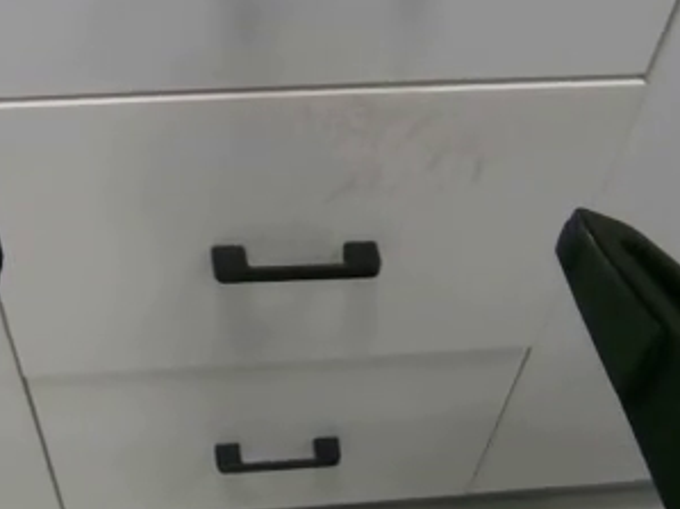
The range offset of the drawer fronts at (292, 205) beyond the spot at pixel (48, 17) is 9.9 centimeters.
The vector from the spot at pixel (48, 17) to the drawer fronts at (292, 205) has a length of 16.7 centimeters.
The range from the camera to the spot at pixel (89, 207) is 40.2 centimeters.
